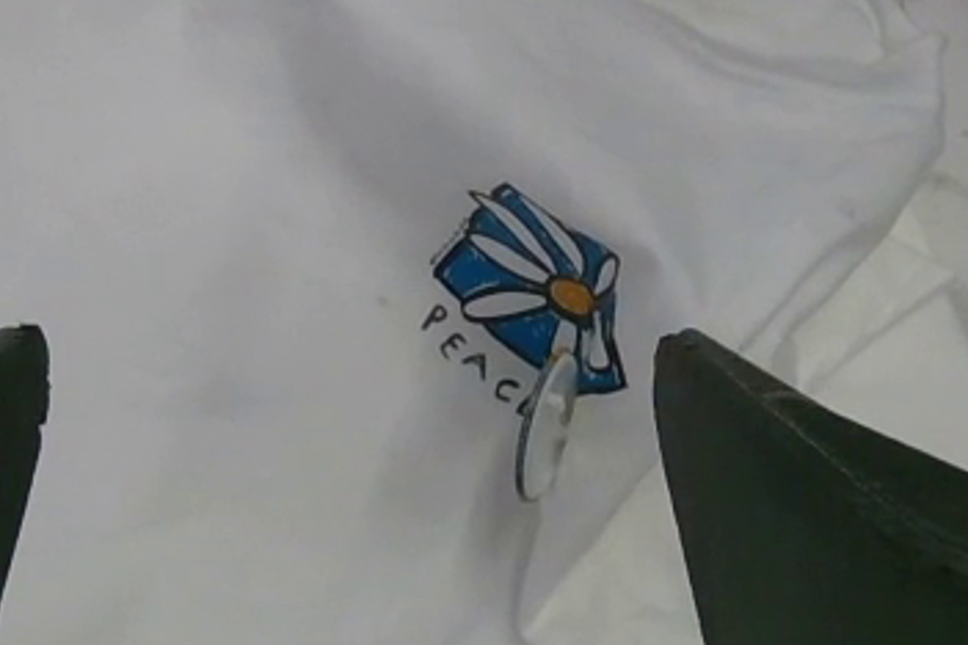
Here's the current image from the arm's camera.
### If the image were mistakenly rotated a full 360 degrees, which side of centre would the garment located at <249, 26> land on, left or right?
left

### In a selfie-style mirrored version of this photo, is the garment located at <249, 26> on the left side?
no

